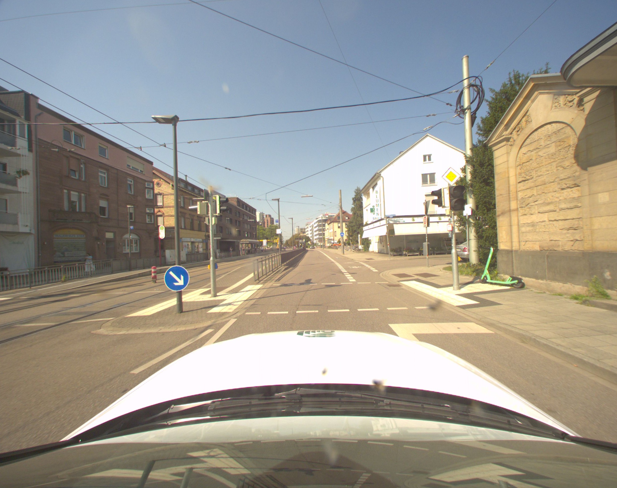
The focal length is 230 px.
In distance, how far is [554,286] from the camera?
5.61 meters

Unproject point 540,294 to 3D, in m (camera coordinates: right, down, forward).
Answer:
(5.57, 1.25, 5.65)

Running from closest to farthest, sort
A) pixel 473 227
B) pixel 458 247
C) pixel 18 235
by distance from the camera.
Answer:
pixel 473 227 < pixel 458 247 < pixel 18 235

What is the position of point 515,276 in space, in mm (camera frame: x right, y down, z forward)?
(5854, 953, 6657)

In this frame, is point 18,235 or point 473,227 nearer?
point 473,227

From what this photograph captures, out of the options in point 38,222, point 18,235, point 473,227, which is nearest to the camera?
point 473,227

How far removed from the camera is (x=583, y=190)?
16.3ft

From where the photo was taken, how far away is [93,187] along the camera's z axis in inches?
970

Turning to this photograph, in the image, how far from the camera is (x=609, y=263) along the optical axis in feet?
14.8

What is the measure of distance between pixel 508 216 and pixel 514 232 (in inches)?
19.6

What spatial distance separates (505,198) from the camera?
22.7 feet

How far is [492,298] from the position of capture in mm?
5762

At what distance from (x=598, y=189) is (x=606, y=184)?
15 centimetres

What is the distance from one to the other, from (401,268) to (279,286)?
7.23m

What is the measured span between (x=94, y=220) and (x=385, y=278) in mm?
27861

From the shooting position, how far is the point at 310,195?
3311 cm

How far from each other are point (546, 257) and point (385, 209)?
2321 cm

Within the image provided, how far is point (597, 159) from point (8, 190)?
29.7m

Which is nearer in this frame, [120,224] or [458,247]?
[458,247]

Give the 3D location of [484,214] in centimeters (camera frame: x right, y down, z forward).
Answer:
(657, -107, 883)

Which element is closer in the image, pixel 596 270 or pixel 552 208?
pixel 596 270

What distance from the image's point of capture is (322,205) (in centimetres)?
2980

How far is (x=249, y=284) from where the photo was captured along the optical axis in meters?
9.26
